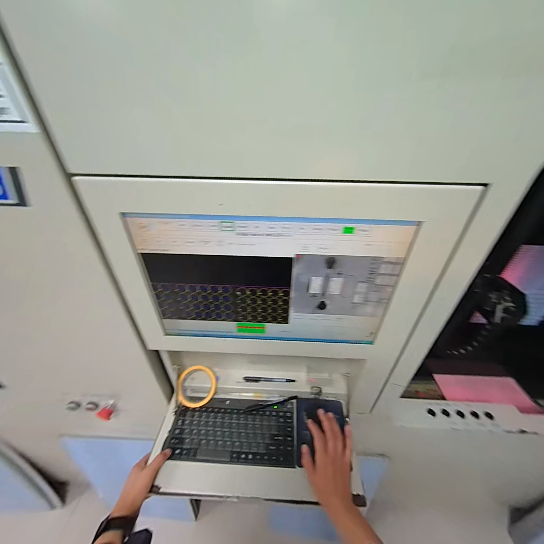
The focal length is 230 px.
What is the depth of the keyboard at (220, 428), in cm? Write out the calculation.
Endpoints: (168, 431), (295, 436)
True size ≈ 30.4 cm
Size in the image = √((295 - 168)² + (436 - 431)²) = 127 px
Distance = focal length × true size / size in the image = 230 × 30.4 / 127 = 55.1 cm
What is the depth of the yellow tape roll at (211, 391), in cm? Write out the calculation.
Endpoints: (196, 365), (196, 408)
True size ≈ 11.3 cm
Size in the image = 408 - 365 = 43 px
Distance = focal length × true size / size in the image = 230 × 11.3 / 43 = 60.4 cm
